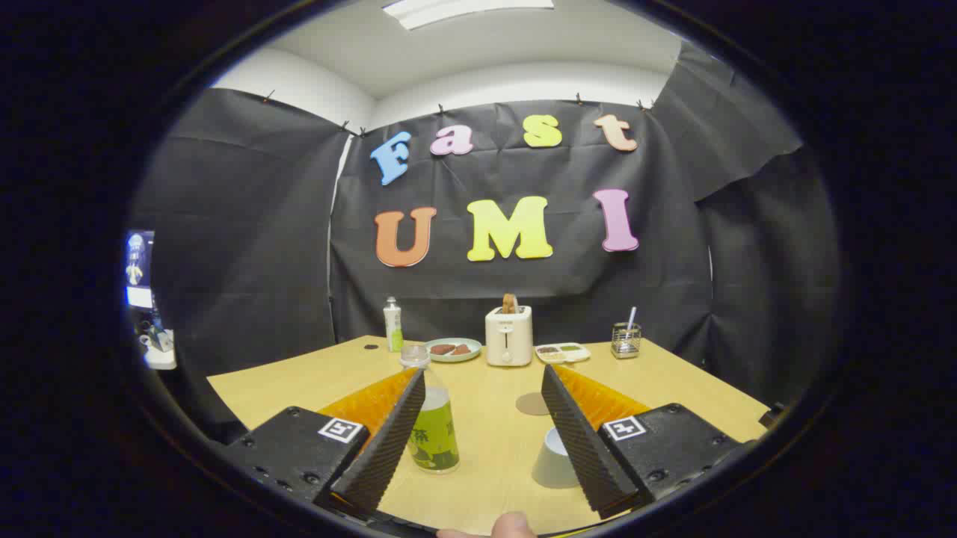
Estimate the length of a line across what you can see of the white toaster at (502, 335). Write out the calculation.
Physical span ≈ 12.2 cm
Edges: (486, 335), (531, 335)
Span in pixels = 531 − 486 = 45 px
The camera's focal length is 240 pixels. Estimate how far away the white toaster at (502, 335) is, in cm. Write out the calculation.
Depth = focal length × physical span / span in pixels = 240 × 12.2 / 45 = 65.1 cm
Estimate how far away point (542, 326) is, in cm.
89.0
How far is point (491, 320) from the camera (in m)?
0.625
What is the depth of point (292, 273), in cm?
86.0
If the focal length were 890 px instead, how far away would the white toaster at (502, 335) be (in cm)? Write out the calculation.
Depth = focal length × physical span / span in pixels = 890 × 12.2 / 45 = 241.3 cm
